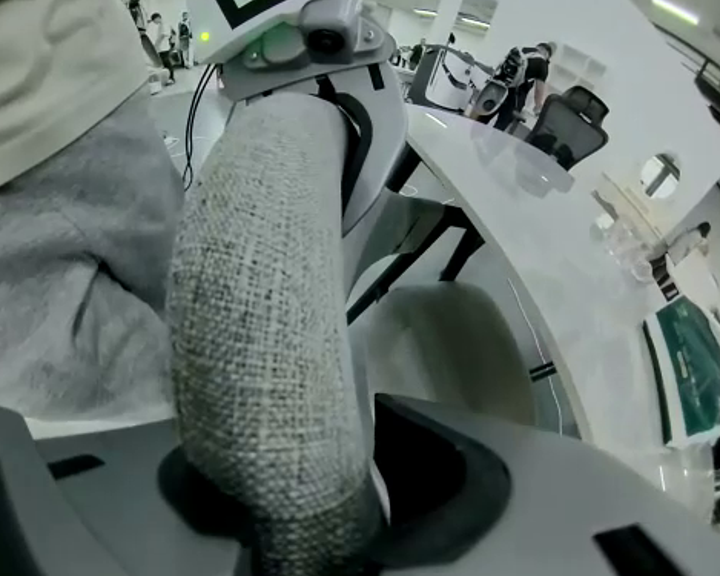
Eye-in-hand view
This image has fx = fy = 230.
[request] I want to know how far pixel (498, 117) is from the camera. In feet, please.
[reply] approx. 7.5 ft
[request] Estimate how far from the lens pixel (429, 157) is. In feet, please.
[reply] approx. 0.8 ft
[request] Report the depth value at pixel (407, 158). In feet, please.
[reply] approx. 1.3 ft
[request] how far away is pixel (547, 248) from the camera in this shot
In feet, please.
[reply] approx. 0.7 ft
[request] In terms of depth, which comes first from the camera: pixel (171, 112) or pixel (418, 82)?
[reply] pixel (171, 112)
